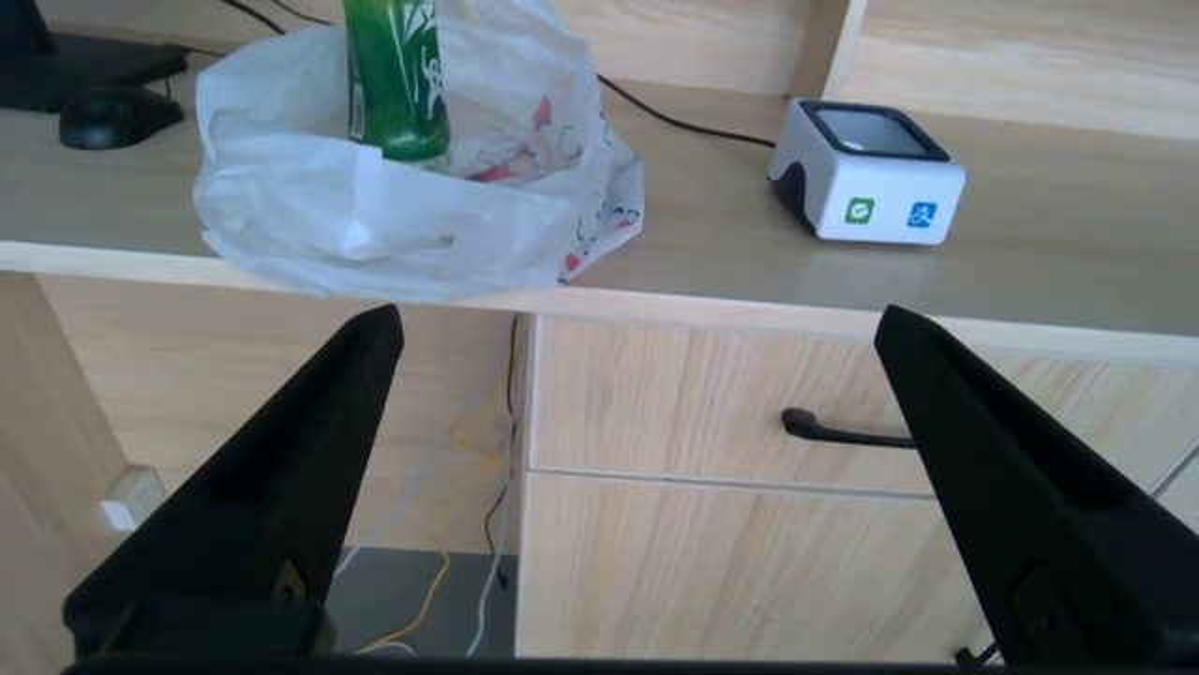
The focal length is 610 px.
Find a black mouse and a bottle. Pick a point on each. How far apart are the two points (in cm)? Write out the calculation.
Black mouse: at (115, 115), depth ≈ 40.3 cm
Bottle: at (398, 102), depth ≈ 38.9 cm
Offset in the image plane ≈ 19.4 cm
Depth offset = 40.3 − 38.9 = 1.4 cm
Distance = √(offset in the image plane² + depth offset²) = √(19.4² + 1.4²) = 19.5 cm
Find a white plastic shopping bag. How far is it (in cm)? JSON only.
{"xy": [340, 222], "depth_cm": 21.2}
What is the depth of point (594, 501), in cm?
40.4
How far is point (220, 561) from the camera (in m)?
0.070
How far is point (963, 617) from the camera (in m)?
0.497
